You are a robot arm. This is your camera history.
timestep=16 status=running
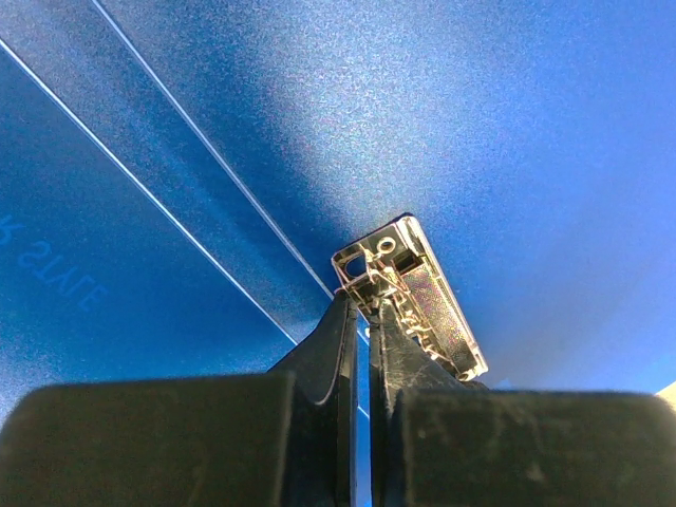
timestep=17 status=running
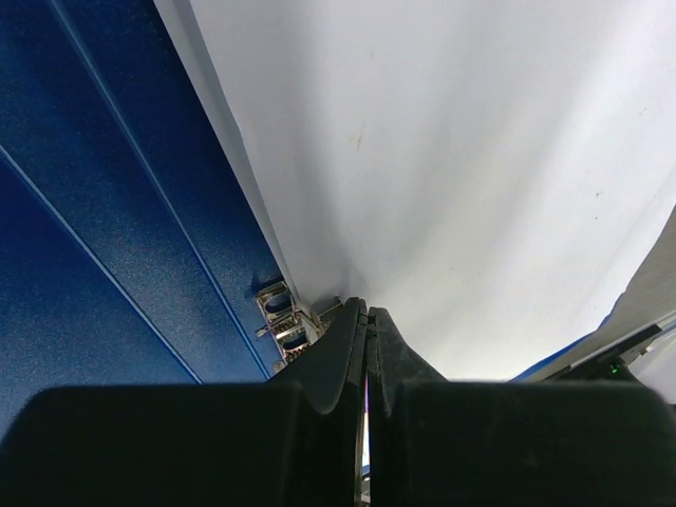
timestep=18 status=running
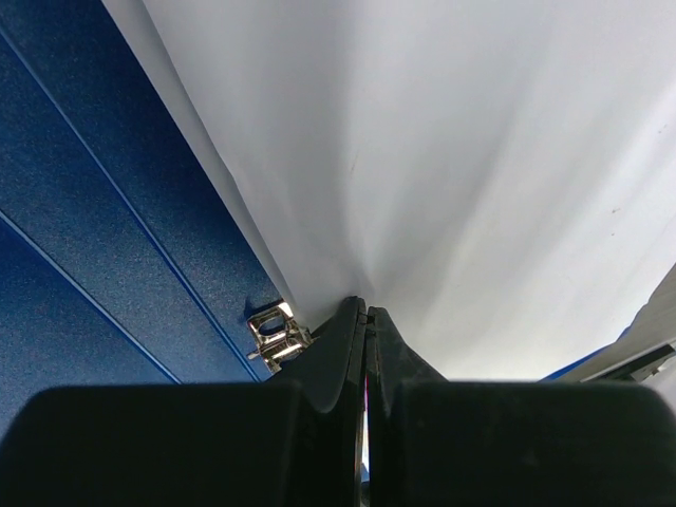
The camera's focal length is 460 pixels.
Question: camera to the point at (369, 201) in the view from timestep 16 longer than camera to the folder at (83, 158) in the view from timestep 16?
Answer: Yep.

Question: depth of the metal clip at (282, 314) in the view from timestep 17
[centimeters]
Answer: 14.2 cm.

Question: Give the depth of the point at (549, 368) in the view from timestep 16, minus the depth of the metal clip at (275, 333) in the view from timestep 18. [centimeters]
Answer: 6.6 cm.

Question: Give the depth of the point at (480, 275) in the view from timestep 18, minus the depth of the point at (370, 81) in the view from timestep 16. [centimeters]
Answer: 6.8 cm.

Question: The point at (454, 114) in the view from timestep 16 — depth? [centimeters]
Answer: 12.7 cm.

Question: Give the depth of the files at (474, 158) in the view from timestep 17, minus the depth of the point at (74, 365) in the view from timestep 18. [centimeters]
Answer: 2.0 cm.

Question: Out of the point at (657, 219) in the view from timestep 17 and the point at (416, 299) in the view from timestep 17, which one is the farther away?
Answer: The point at (657, 219) in the view from timestep 17.

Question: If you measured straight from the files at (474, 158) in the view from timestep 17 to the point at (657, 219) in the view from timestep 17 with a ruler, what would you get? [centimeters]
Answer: 18.2 cm.

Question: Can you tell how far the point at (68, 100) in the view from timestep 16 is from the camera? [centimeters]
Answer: 10.2 cm.

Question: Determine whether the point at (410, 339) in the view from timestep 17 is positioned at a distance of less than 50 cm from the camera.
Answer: Yep.

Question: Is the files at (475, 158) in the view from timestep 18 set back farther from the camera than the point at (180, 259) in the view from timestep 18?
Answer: Yep.

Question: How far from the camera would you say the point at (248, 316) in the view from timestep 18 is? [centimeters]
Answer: 13.5 cm.

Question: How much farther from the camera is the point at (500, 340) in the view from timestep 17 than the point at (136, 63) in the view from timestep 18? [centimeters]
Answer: 17.0 cm.

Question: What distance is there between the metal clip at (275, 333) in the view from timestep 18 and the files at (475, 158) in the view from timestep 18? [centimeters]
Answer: 8.2 cm.

